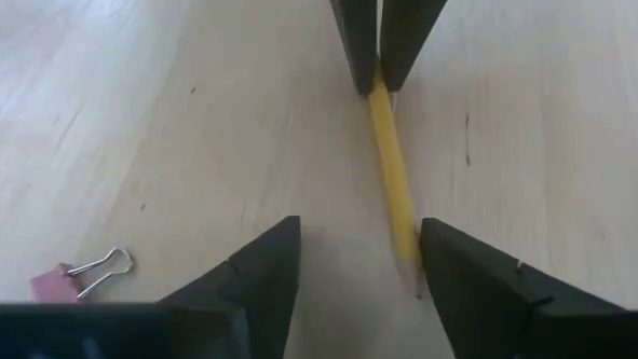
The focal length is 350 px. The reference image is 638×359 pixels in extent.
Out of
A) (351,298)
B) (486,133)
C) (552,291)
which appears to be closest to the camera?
(552,291)

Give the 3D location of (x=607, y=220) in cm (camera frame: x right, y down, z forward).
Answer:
(8.5, 1.2, 10.0)

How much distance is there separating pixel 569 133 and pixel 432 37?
0.06m

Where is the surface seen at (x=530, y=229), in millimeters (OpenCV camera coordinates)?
(61, 14, 99)

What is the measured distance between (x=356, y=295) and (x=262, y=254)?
28 mm

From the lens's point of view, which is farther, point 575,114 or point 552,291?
point 575,114

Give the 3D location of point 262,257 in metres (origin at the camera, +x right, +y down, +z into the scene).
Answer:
(-0.013, 0.018, 0.079)

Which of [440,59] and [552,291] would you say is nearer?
[552,291]

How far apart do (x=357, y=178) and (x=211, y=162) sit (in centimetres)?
4.8

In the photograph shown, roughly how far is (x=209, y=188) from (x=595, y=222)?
114 mm

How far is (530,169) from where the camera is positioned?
4.17 inches

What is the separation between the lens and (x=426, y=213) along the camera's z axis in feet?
0.33

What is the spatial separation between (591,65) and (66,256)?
18.2 cm

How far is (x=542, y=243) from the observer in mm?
97

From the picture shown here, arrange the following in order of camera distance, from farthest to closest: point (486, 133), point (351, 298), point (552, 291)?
point (486, 133), point (351, 298), point (552, 291)

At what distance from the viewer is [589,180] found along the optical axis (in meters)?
0.10

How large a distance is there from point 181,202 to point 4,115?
0.08 meters

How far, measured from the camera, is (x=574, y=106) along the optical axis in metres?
0.12

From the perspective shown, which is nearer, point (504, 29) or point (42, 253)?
point (42, 253)

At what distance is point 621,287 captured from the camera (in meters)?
0.09

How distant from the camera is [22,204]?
109 mm

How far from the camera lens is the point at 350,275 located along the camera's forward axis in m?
0.09

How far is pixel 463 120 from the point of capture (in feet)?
0.37
